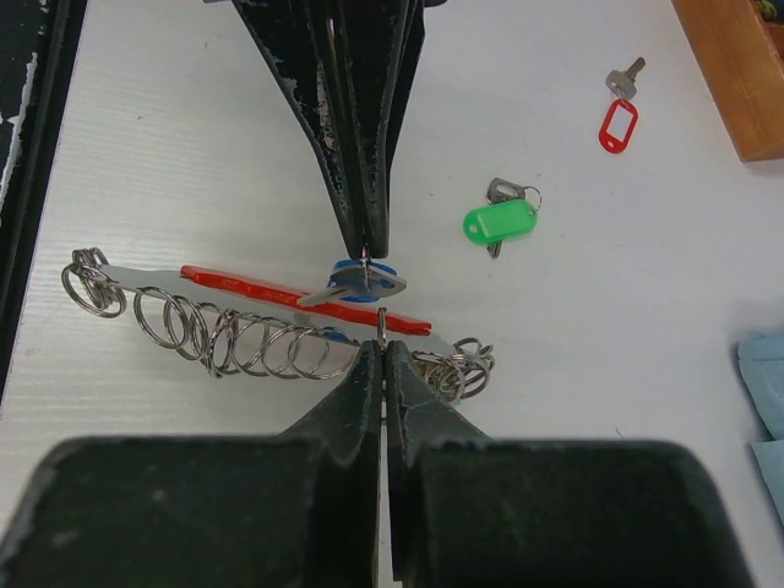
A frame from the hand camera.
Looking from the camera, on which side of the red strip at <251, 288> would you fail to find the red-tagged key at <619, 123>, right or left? left
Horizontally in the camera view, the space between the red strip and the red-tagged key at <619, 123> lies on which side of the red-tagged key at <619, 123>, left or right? left
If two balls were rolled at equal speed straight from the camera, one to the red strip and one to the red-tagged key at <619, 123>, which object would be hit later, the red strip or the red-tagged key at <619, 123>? the red-tagged key
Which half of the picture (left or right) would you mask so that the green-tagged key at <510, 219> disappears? right
